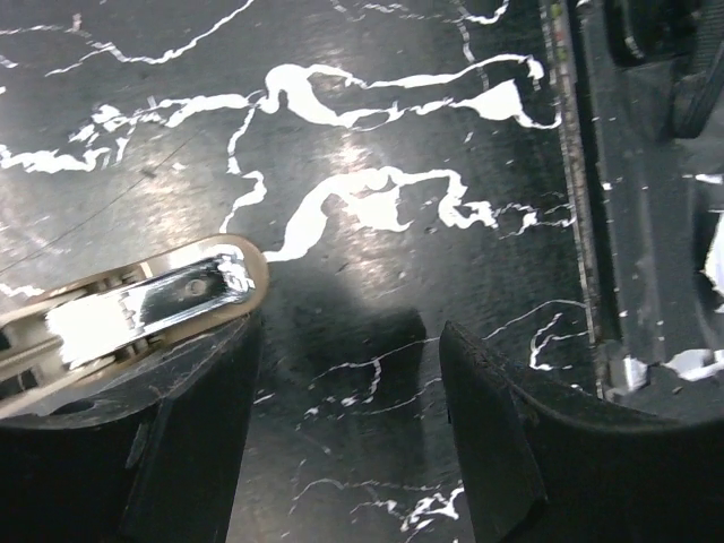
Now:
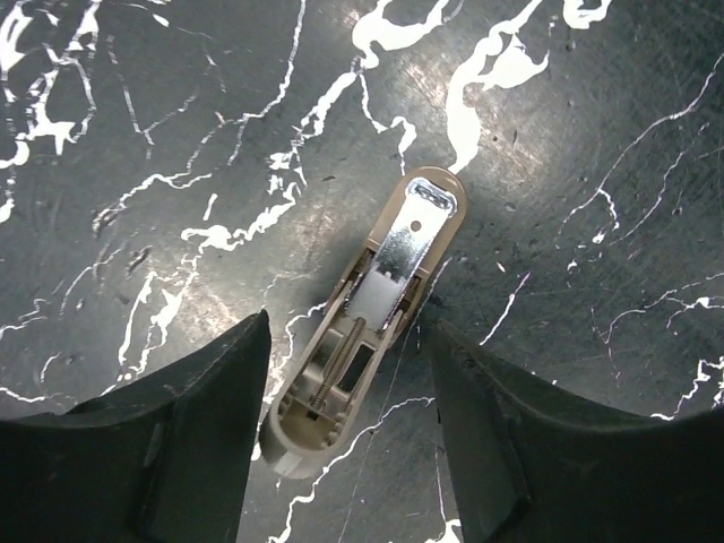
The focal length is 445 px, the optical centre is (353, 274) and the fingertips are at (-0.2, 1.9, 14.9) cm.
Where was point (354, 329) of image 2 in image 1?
[42, 345]
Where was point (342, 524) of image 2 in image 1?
out of view
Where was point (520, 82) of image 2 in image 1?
[376, 227]
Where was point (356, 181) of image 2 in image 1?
[172, 199]
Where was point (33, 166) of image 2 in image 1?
out of view
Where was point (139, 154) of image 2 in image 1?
out of view
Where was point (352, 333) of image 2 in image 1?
[36, 347]
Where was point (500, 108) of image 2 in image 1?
[346, 235]
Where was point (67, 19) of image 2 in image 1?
out of view
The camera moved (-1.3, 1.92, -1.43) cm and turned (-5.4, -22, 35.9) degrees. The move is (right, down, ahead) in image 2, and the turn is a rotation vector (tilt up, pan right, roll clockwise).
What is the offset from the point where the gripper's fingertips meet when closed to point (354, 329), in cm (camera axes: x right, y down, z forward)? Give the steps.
Same point in image 1: (42, 345)
Lens distortion: small
Without the rotation = (42, 345) rotated by (5.4, 22, -35.9) degrees = (314, 392)
Parallax in y = 392 − 329 = 63 px
Pixels from centre = 392 − 274 = 118 px
Depth = (focal length × move down − pixels from centre × move ahead) / parallax = (445 × 1.92 − 118 × (-1.43)) / 63 = (854.4 − (-168.74)) / 63 = 1023.14 / 63 = 16.2 cm
Right of the camera = (x − centre x) × depth / focal length = (354 − 353) × 16.2 / 445 = 0.0 cm
Down from the camera = (y − centre y) × depth / focal length = (329 − 274) × 16.2 / 445 = 2.0 cm
Offset = (right, down, depth) − fingertips = (0.0, 2.0, 16.2) − (-0.2, 1.9, 14.9) = (0.2, 0.1, 1.3) cm
Is that point where the fingertips would close? maybe
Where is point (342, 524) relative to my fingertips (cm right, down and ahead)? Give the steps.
Same point in image 1: out of view, so can't triangulate
Depth ≈ 18.9 cm
Right of the camera = (x − centre x) × depth / focal length = (342 − 353) × 18.9 / 445 = -0.5 cm
Down from the camera = (y − centre y) × depth / focal length = (524 − 274) × 18.9 / 445 = 10.6 cm
Offset = (right, down, depth) − fingertips = (-0.5, 10.6, 18.9) − (-0.2, 1.9, 14.9) = (-0.3, 8.7, 4.0) cm
Is that point where the fingertips would close? no
